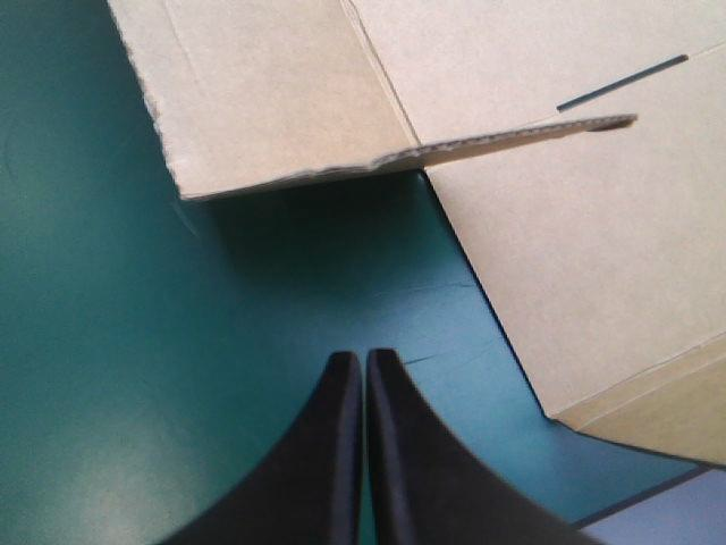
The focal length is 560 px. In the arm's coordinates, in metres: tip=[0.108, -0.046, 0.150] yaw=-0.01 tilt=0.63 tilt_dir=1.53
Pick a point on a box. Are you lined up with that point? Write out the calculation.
Box: pixel (590, 227)
Spot straight below the gripper: (360, 393)
Error right in the picture ≈ 0.088 m
Error up in the picture ≈ 0.058 m
Picture right, in the arm's axes = (cos(yaw), sin(yaw)) = (cos(-0.01), sin(-0.01)) = (1.000, -0.010)
Picture up, in the arm's axes = (-sin(yaw), cos(yaw)) = (0.010, 1.000)
Move = error right × picture right + error up × picture up = 0.088 × (1.000, -0.010) + 0.058 × (0.010, 1.000) = (0.089, 0.057) m
Target = tip + move = (0.108, -0.046) + (0.089, 0.057) = (0.197, 0.011) m
Length of the move = √(0.089² + 0.057²) = 0.106 m
Lined up (within 0.02 m)? 0.106 ≥ 0.02, so no
